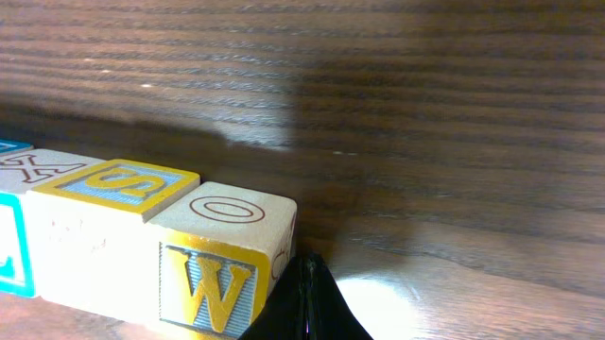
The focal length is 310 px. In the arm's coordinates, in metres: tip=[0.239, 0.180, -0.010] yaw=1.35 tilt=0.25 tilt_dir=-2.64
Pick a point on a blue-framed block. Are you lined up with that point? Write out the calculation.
Blue-framed block: at (17, 286)
Going straight down, the gripper lands at: (300, 274)
Offset right in the picture ~ -0.069 m
Offset up in the picture ~ 0.008 m, ignoring height (the point only appears below the landing spot because of the viewpoint)
Picture right, in the arm's axes = (cos(yaw), sin(yaw)) = (cos(1.35), sin(1.35)) = (0.219, 0.976)
Picture up, in the arm's axes = (-sin(yaw), cos(yaw)) = (-0.976, 0.219)
Move = offset right * picture right + offset up * picture up = -0.069 * (0.219, 0.976) + 0.008 * (-0.976, 0.219) = (-0.023, -0.066) m
Target = tip + move = (0.239, 0.180) + (-0.023, -0.066) = (0.216, 0.114) m
Length of the move = sqrt((-0.023)**2 + (-0.066)**2) = 0.070 m
Lined up (within 0.02 m)? 0.070 >= 0.02, so no
